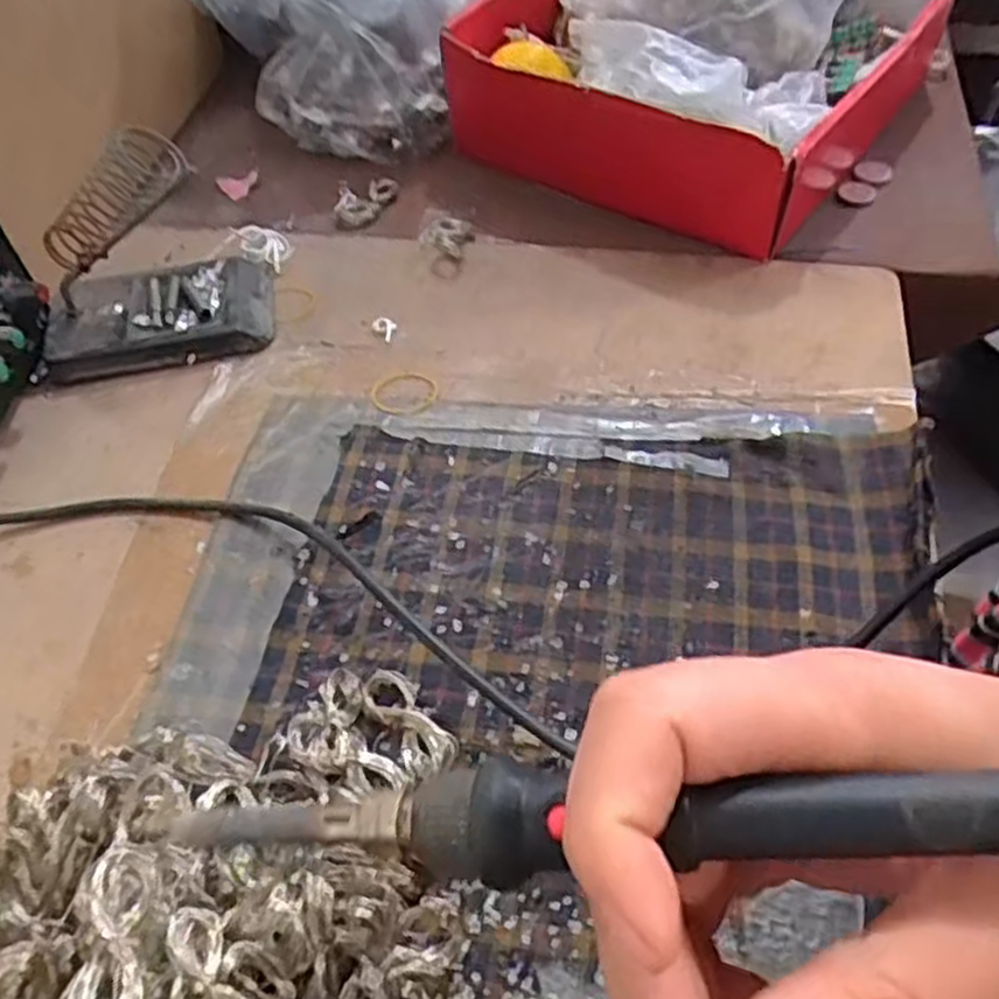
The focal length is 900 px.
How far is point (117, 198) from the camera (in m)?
0.400
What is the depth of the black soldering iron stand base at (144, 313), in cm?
45.1
